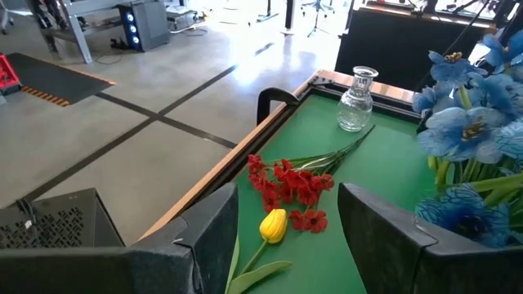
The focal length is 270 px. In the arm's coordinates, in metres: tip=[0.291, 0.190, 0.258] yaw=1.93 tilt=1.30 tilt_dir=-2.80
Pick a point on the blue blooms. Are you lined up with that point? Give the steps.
Blue blooms: pixel (470, 134)
Spot straight below the gripper: below the picture
Offset right in the picture ≈ 0.080 m
Offset up in the picture ≈ 0.019 m
Picture right, in the arm's axes = (cos(yaw), sin(yaw)) = (cos(1.93), sin(1.93)) = (-0.352, 0.936)
Picture up, in the arm's axes = (-sin(yaw), cos(yaw)) = (-0.936, -0.352)
Move = offset right · picture right + offset up · picture up = 0.080 · (-0.352, 0.936) + 0.019 · (-0.936, -0.352) = (-0.046, 0.068) m
New position = tip + move = (0.291, 0.190) + (-0.046, 0.068) = (0.245, 0.258) m
Length of the move = √((-0.046)² + 0.068²) = 0.082 m
Lined up (within 0.02 m)? 0.082 ≥ 0.02, so no
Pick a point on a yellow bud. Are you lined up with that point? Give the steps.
Yellow bud: pixel (274, 224)
Spot straight below the gripper: below the picture
Offset right in the picture ≈ 0.013 m
Offset up in the picture ≈ 0.162 m
Picture right, in the arm's axes = (cos(yaw), sin(yaw)) = (cos(1.93), sin(1.93)) = (-0.352, 0.936)
Picture up, in the arm's axes = (-sin(yaw), cos(yaw)) = (-0.936, -0.352)
Move = offset right · picture right + offset up · picture up = 0.013 · (-0.352, 0.936) + 0.162 · (-0.936, -0.352) = (-0.156, -0.045) m
New position = tip + move = (0.291, 0.190) + (-0.156, -0.045) = (0.135, 0.145) m
Length of the move = √((-0.156)² + (-0.045)²) = 0.162 m
Lined up (within 0.02 m)? 0.162 ≥ 0.02, so no
